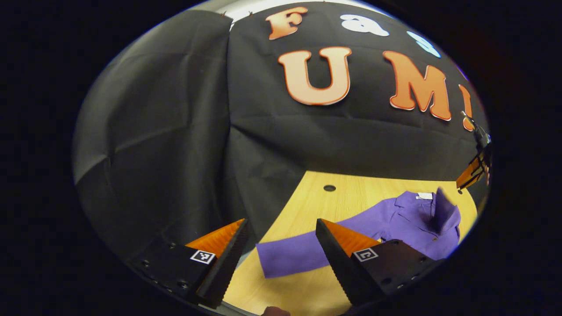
depth of point (281, 62)
Round it. Write numbers in words. -> Fifty-three centimetres
depth of point (171, 119)
Round it. Write numbers in words. -> Forty-three centimetres
depth of point (297, 62)
Round it. Write numbers in words. -> Fifty centimetres
depth of point (248, 212)
Round it. Write numbers in words. -> Eighty centimetres
